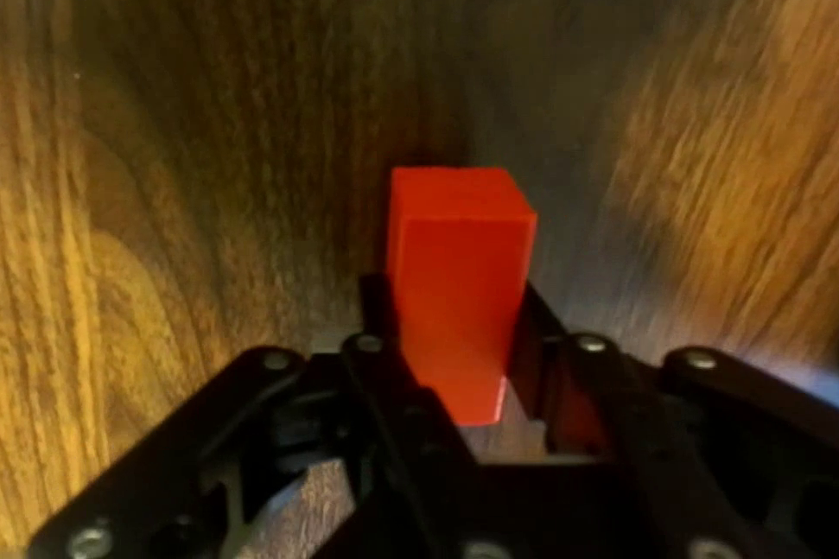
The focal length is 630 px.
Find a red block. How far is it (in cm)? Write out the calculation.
Location: (461, 260)
Edges: (389, 291), (521, 299)
Size in the image = sqrt((521 - 389)^2 + (299 - 291)^2) = 132 px
Real size: about 3.1 cm
Depth = focal length * real size / size in the image = 630 * 3.1 / 132 = 14.8 cm
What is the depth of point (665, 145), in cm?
17.6
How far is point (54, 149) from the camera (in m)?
0.15
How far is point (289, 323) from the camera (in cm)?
18.3
